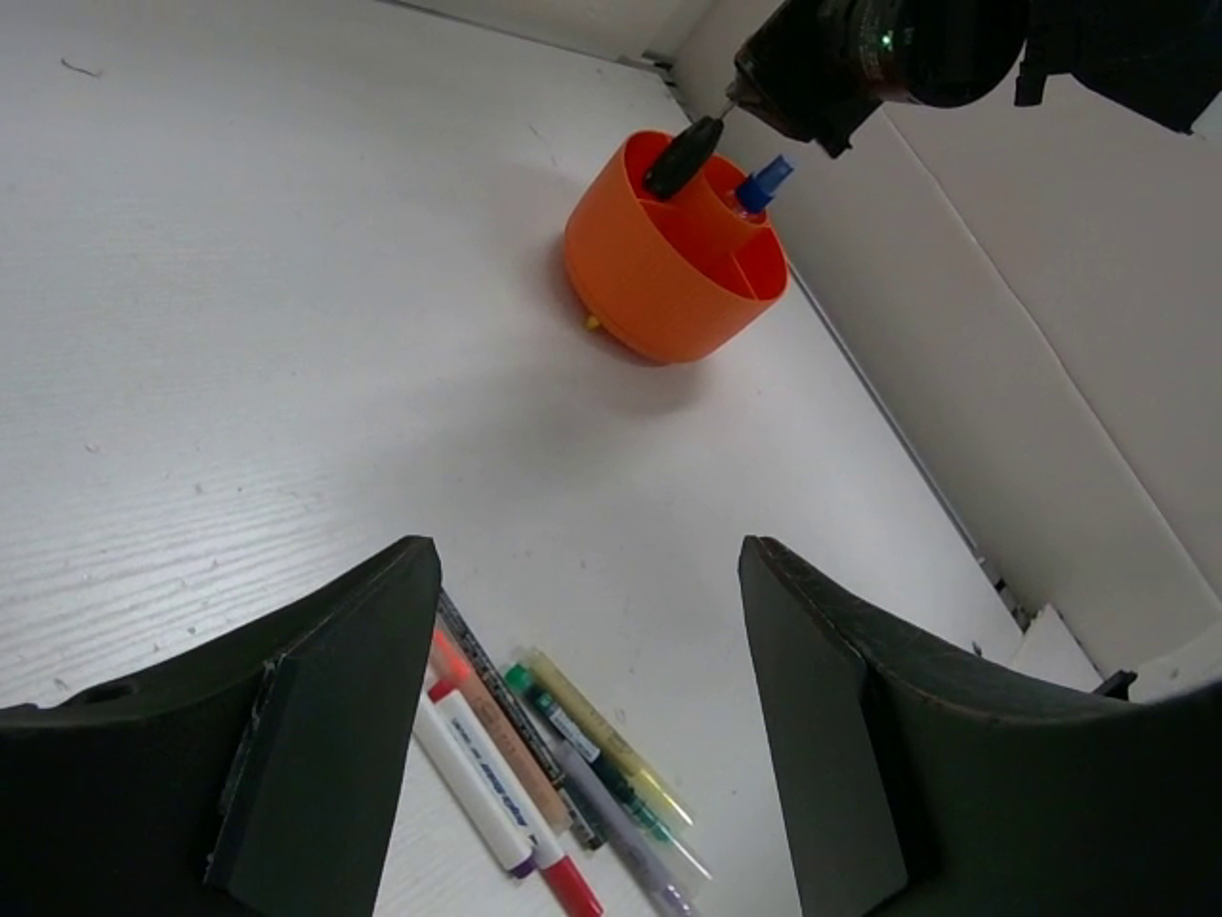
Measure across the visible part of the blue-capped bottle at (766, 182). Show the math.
True size ≈ 4.4 cm
Edge pixels: (736, 213), (787, 162)
Size in the image = √((787 - 736)² + (213 - 162)²) = 72 px
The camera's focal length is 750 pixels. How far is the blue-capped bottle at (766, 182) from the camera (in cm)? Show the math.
Depth = focal length × true size / size in the image = 750 × 4.4 / 72 = 45.8 cm
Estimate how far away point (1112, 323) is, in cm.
65.9
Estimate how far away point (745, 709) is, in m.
0.440
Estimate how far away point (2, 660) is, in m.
0.250
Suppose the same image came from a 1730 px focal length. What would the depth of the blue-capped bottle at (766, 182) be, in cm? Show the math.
Depth = focal length × true size / size in the image = 1730 × 4.4 / 72 = 105.7 cm
